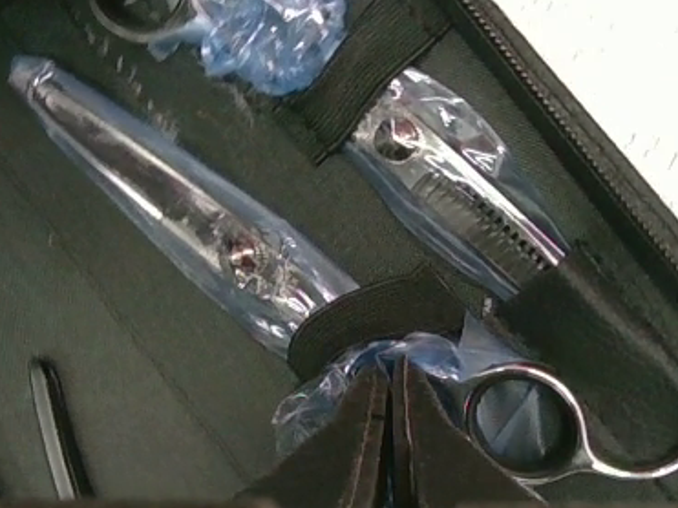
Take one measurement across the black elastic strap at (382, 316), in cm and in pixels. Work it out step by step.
Physical size ~ 3.7 cm
Edges: (291, 345), (453, 295)
Apparent size = sqrt((453 - 291)**2 + (345 - 295)**2) = 170 px
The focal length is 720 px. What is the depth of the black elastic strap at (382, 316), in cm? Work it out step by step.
Distance = focal length * physical size / apparent size = 720 * 3.7 / 170 = 15.7 cm
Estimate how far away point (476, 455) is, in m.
0.096
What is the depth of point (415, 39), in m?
0.148
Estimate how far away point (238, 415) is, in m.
0.166
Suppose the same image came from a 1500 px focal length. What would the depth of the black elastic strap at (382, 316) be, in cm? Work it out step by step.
Distance = focal length * physical size / apparent size = 1500 * 3.7 / 170 = 32.6 cm
